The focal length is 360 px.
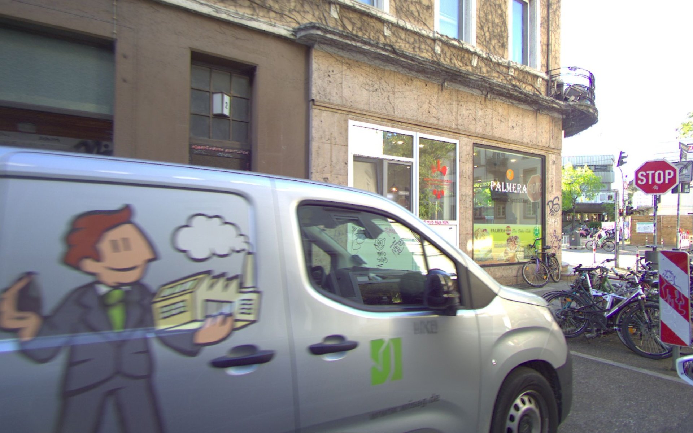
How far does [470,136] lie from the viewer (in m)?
8.18

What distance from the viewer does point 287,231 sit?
153cm

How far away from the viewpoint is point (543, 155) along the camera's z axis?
961cm

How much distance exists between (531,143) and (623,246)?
78.7 ft

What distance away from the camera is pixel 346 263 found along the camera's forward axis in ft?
11.1

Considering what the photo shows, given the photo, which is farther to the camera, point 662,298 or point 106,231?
point 662,298

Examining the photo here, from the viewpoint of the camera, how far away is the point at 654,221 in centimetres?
3019

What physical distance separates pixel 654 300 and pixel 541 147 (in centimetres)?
631

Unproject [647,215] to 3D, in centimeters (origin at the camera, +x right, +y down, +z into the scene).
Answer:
(2563, -28, 3056)

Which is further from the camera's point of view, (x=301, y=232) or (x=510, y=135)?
(x=510, y=135)

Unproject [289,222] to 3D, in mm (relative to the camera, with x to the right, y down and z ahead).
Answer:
(-269, 14, 1609)

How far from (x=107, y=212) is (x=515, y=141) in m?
9.46

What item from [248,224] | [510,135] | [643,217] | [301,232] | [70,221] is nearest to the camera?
[70,221]

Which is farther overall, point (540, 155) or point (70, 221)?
point (540, 155)

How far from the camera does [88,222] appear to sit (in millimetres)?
1165

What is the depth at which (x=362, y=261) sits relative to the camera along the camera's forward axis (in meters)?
3.42

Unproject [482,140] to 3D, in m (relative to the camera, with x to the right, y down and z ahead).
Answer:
(3.14, -1.77, 8.37)

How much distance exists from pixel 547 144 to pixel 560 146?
37.0 inches

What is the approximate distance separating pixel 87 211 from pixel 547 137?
10758 millimetres

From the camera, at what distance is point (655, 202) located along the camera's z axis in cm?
3112

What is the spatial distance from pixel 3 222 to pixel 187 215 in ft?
1.75

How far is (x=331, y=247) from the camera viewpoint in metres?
3.25

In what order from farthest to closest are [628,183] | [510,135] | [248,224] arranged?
[628,183] → [510,135] → [248,224]
